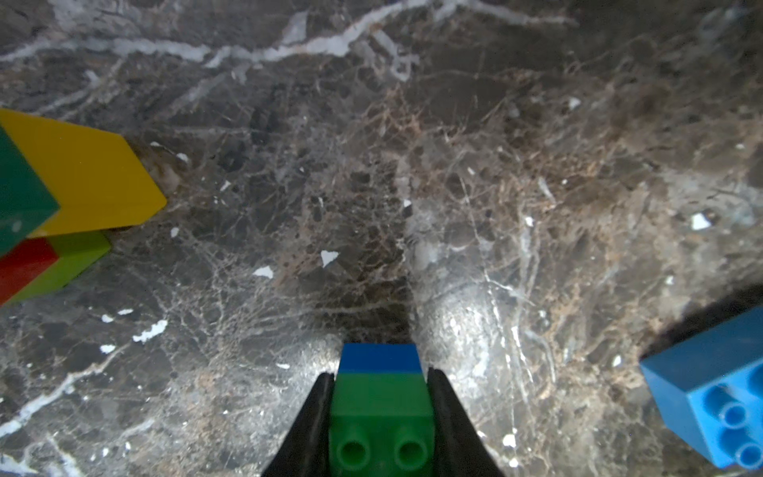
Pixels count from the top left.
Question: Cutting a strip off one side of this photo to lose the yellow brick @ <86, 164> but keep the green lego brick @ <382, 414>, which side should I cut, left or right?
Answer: left

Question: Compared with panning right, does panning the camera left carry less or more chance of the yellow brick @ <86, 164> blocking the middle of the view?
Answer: more

